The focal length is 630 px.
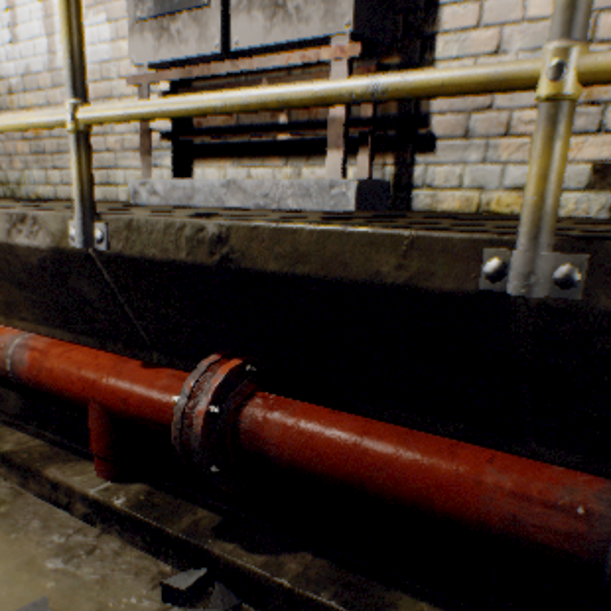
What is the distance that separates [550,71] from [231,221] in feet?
2.43

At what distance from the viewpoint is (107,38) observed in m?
3.72

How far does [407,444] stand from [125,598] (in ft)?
2.90

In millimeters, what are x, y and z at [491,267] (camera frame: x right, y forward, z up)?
(331, 1201, 56)

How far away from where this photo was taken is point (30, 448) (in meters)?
2.25

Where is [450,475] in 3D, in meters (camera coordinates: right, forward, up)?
(0.30, 1.32, -0.37)

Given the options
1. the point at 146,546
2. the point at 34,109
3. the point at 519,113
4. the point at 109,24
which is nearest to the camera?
the point at 146,546

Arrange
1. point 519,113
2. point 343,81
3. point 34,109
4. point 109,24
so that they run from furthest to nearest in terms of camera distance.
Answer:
1. point 34,109
2. point 109,24
3. point 519,113
4. point 343,81

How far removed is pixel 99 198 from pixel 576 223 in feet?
9.67

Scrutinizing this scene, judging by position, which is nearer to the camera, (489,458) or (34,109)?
(489,458)

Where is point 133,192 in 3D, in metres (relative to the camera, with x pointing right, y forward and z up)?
(-0.90, 3.32, 0.55)

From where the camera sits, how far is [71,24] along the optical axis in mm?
1752

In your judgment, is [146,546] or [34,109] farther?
[34,109]

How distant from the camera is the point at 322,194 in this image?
2.69 meters

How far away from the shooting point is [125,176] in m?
3.80

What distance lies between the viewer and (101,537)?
1.89 metres

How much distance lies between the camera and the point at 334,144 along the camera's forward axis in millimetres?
2652

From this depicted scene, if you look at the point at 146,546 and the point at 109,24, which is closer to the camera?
the point at 146,546

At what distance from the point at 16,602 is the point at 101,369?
0.74 meters

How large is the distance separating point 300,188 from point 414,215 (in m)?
0.66

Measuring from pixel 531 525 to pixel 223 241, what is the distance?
94 cm

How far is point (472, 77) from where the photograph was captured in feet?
3.86

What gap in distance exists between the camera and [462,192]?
2.68 metres
